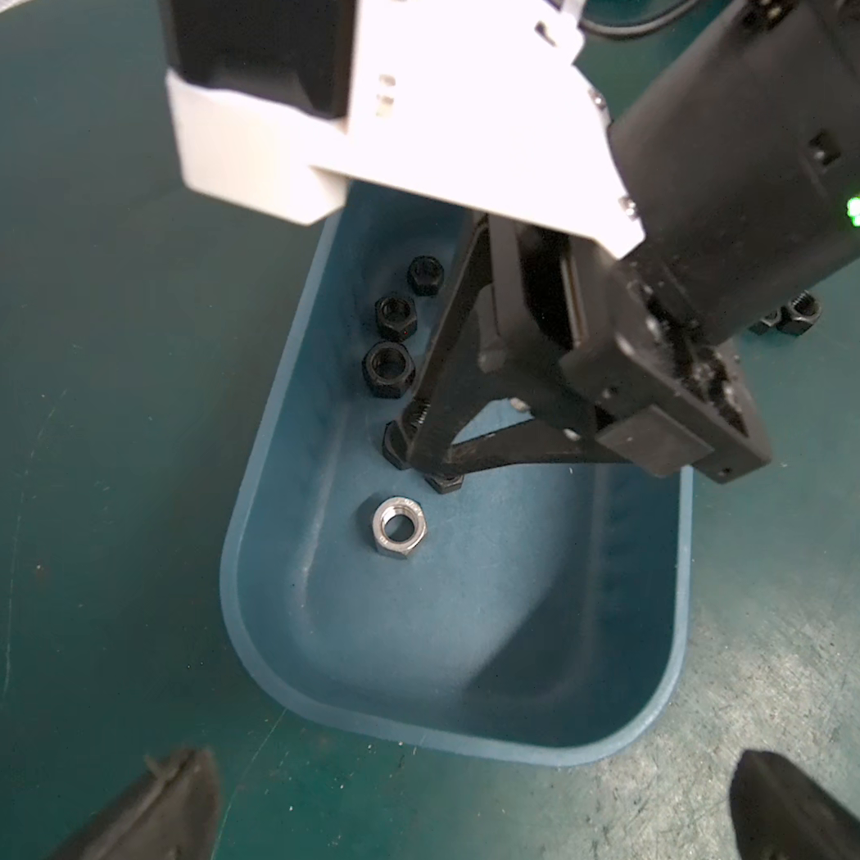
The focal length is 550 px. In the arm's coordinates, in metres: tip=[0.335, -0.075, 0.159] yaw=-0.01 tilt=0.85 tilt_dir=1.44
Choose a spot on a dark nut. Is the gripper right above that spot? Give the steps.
Dark nut: pixel (420, 283)
Where the gripper would land: (440, 746)
Gap right in the picture ≈ -0.011 m
Gap up in the picture ≈ 0.204 m
Picture right, in the arm's axes = (cos(yaw), sin(yaw)) = (cos(-0.01), sin(-0.01)) = (1.000, -0.010)
Picture up, in the arm's axes = (-sin(yaw), cos(yaw)) = (0.010, 1.000)
Move = gap right × picture right + gap up × picture up = -0.011 × (1.000, -0.010) + 0.204 × (0.010, 1.000) = (-0.009, 0.204) m
New position = tip + move = (0.335, -0.075) + (-0.009, 0.204) = (0.326, 0.129) m
Length of the move = √((-0.009)² + 0.204²) = 0.204 m
Lined up (within 0.02 m)? 0.204 ≥ 0.02, so no
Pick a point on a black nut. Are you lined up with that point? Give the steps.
Black nut: pixel (387, 361)
Where the gripper would land: (440, 746)
Gap right in the picture ≈ -0.026 m
Gap up in the picture ≈ 0.161 m
Picture right, in the arm's axes = (cos(yaw), sin(yaw)) = (cos(-0.01), sin(-0.01)) = (1.000, -0.010)
Picture up, in the arm's axes = (-sin(yaw), cos(yaw)) = (0.010, 1.000)
Move = gap right × picture right + gap up × picture up = -0.026 × (1.000, -0.010) + 0.161 × (0.010, 1.000) = (-0.024, 0.161) m
New position = tip + move = (0.335, -0.075) + (-0.024, 0.161) = (0.311, 0.086) m
Length of the move = √((-0.024)² + 0.161²) = 0.163 m
Lined up (within 0.02 m)? 0.163 ≥ 0.02, so no
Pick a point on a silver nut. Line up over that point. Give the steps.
Silver nut: pixel (398, 509)
Where the gripper would land: (440, 746)
Gap right in the picture ≈ -0.017 m
Gap up in the picture ≈ 0.089 m
Picture right, in the arm's axes = (cos(yaw), sin(yaw)) = (cos(-0.01), sin(-0.01)) = (1.000, -0.010)
Picture up, in the arm's axes = (-sin(yaw), cos(yaw)) = (0.010, 1.000)
Move = gap right × picture right + gap up × picture up = -0.017 × (1.000, -0.010) + 0.089 × (0.010, 1.000) = (-0.016, 0.089) m
New position = tip + move = (0.335, -0.075) + (-0.016, 0.089) = (0.319, 0.014) m
Length of the move = √((-0.016)² + 0.089²) = 0.090 m
Lined up to begin with (within 0.02 m)? 0.090 ≥ 0.02, so no
